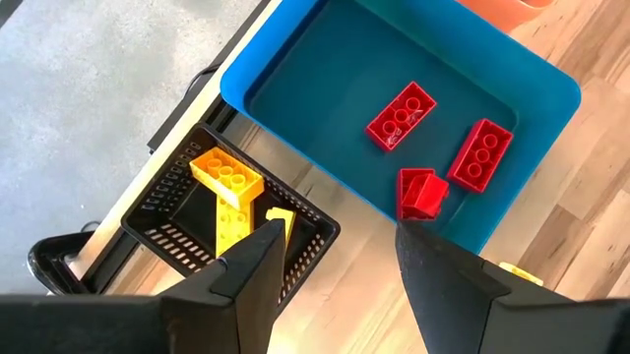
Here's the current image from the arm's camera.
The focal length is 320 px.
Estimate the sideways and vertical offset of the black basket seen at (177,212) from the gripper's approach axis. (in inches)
It's 5.9 in to the left and 3.3 in down.

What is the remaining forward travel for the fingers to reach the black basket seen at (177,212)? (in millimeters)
About 191 mm.

